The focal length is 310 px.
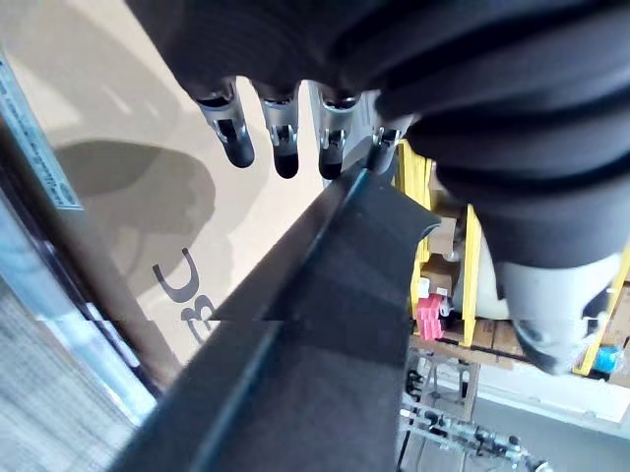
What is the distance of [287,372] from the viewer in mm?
104

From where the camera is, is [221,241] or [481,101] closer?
[481,101]

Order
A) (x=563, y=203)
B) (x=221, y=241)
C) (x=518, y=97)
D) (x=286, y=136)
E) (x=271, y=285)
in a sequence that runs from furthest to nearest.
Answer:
(x=221, y=241) > (x=286, y=136) > (x=271, y=285) > (x=563, y=203) > (x=518, y=97)

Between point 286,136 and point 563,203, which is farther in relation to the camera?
point 286,136

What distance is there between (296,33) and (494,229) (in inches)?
3.67

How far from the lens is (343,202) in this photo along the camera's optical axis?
0.580 feet

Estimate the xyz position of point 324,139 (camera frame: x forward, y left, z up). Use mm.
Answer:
(163, -1, 61)

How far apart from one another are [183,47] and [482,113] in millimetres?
83

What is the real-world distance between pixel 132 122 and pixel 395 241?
0.772ft

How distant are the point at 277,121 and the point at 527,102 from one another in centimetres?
10.1

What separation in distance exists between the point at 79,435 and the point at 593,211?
1.031 meters

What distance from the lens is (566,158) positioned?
7.6 centimetres

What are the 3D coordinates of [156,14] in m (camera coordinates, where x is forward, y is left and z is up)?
(0.082, 0.045, 0.065)

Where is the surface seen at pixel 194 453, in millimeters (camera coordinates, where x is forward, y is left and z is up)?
(82, 34, -54)

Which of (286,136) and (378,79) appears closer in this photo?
(378,79)

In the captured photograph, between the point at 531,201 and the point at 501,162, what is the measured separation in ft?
0.064

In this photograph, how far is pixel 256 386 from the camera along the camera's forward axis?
0.317 feet

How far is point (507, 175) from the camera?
87 mm

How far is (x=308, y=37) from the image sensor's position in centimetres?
6.5

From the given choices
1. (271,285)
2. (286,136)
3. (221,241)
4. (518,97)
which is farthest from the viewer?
(221,241)

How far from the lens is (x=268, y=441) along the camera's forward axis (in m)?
0.090

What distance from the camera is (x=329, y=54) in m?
0.067

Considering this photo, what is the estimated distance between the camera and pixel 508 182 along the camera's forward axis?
0.090 metres
